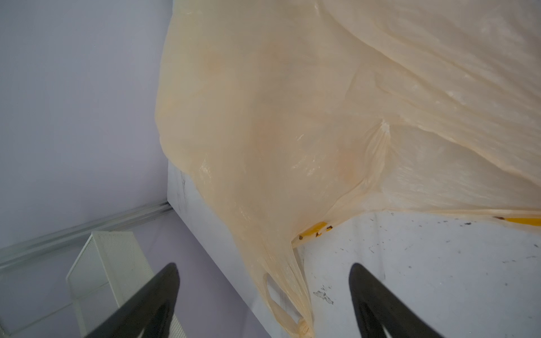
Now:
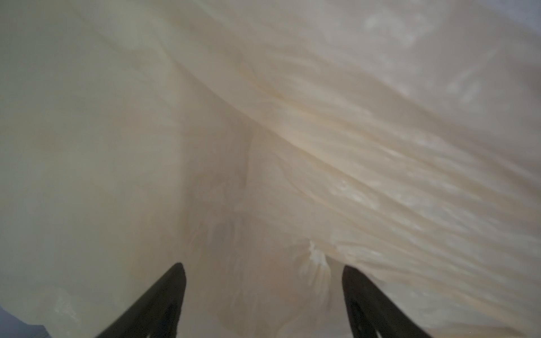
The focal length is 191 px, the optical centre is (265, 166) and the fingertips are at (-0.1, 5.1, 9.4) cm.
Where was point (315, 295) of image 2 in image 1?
[375, 161]
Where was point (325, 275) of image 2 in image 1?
[386, 140]
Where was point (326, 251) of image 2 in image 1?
[392, 122]
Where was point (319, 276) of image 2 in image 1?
[381, 142]
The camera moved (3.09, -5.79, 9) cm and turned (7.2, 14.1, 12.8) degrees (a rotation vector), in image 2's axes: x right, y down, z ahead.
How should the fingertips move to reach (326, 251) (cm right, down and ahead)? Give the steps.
Same point in image 1: (392, 122)
Lens distortion: small, but non-square pixels can throw off triangulation
Estimated depth ≈ 11.6 cm
Right of the camera ≈ 3.7 cm
Down from the camera ≈ 4.8 cm
From the fingertips = (right, down, depth) - fingertips = (3.7, 4.8, 11.6) - (-0.1, 5.1, 9.4) = (3.8, -0.3, 2.2) cm
Would the fingertips close on that exact spot? no
